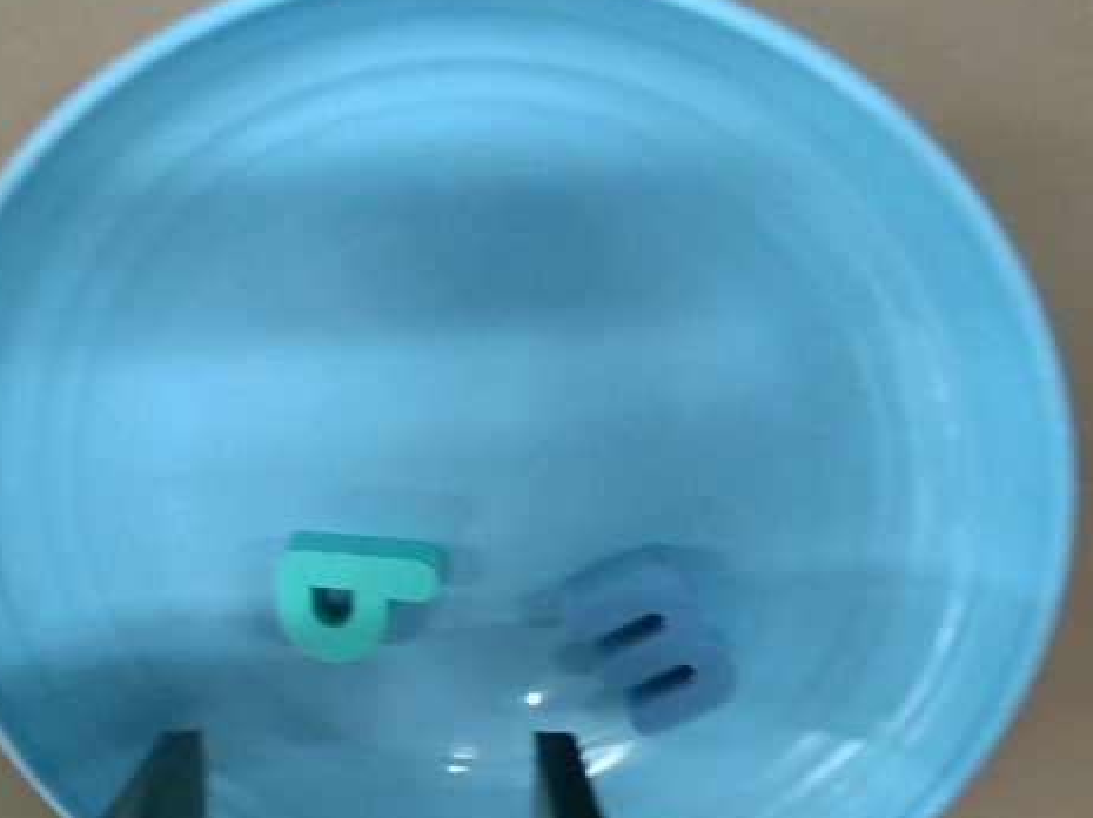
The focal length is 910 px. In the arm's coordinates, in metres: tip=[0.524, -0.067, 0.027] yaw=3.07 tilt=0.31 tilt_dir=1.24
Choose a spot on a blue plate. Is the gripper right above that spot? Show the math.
Blue plate: at (132, 163)
Where the gripper would land: (382, 687)
Offset right in the image ≈ -0.037 m
Offset up in the image ≈ 0.106 m
Image right, in the arm's axes = (cos(yaw), sin(yaw)) = (cos(3.07), sin(3.07)) = (-0.997, 0.072)
Image up, in the arm's axes = (-sin(yaw), cos(yaw)) = (-0.072, -0.997)
Move = offset right × image right + offset up × image up = -0.037 × (-0.997, 0.072) + 0.106 × (-0.072, -0.997) = (0.029, -0.108) m
New position = tip + move = (0.524, -0.067) + (0.029, -0.108) = (0.553, -0.175) m
Distance to move = √(0.029² + (-0.108)²) = 0.112 m
Lined up (within 0.02 m)? 0.112 ≥ 0.02, so no
